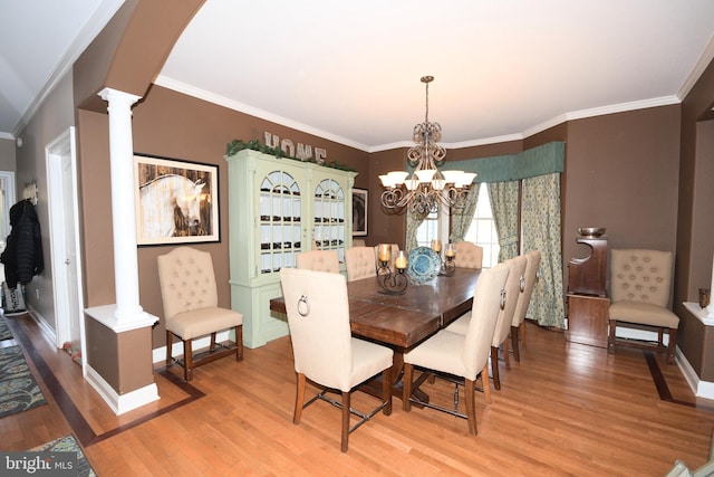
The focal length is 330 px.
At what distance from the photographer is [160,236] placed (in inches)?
122

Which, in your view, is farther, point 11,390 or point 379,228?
point 379,228

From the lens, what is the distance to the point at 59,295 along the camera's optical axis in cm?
341

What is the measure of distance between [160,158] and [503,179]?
171 inches

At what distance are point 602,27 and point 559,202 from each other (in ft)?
7.67

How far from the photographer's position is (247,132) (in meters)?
3.78

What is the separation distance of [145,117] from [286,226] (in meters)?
1.68

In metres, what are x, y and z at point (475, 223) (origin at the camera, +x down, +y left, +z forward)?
(-0.23, -1.88, 5.17)

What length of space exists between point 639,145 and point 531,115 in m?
1.18

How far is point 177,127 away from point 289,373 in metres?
2.57

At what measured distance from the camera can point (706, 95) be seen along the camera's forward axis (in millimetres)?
2701

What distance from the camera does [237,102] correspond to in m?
3.60

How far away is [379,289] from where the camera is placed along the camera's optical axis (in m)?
2.74

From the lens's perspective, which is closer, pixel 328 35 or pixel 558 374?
pixel 328 35

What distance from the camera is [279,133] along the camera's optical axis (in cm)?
414

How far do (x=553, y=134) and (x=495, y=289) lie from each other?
10.6ft

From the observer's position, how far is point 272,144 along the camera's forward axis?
399 cm

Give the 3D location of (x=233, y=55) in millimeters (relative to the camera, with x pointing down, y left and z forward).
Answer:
(-1458, 982, 2609)

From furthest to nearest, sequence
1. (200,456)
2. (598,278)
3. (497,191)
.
(497,191) > (598,278) > (200,456)

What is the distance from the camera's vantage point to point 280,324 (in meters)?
3.80

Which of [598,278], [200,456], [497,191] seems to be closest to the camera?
[200,456]

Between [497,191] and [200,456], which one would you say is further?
[497,191]

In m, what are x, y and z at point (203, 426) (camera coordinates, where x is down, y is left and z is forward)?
(1.25, 1.02, 2.18)
